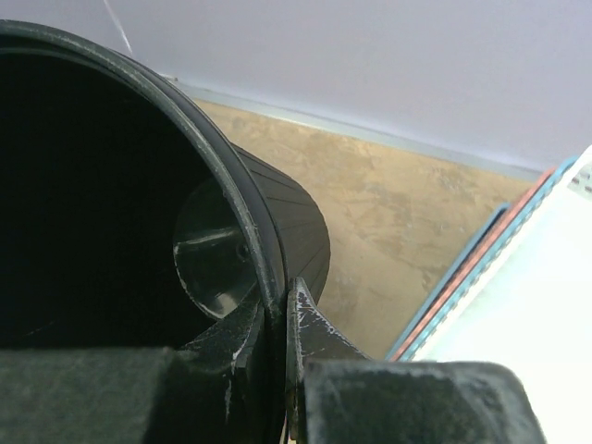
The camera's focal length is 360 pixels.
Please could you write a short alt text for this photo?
A dark, hollow rounded object fills the left of the view, with stacked pale, pink and blue edges on the right.
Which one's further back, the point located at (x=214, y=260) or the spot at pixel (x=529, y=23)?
spot at pixel (x=529, y=23)
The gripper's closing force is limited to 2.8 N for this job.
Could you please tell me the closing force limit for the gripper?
The gripper's closing force is limited to 2.8 N.
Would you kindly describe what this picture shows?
A close-up wrist view shows a large black hollow object with a round opening and dark gripper fingers at its rim, above a tan surface beside a pale wall, with layered white, blue and pink items at the right.
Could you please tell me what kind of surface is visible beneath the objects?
A tan, mottled surface
